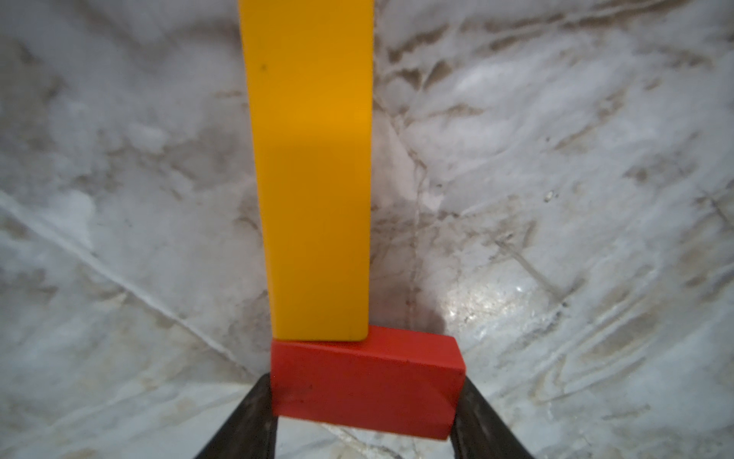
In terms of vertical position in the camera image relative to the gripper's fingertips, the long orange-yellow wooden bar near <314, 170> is further up.
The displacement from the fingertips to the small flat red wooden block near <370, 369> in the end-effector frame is 0 cm to the right, 2 cm up and 1 cm back.
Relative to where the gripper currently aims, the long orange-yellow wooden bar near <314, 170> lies 1 cm to the left and 7 cm up.
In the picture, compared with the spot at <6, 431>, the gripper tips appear higher.
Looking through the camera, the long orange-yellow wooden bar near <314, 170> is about 7 cm away.
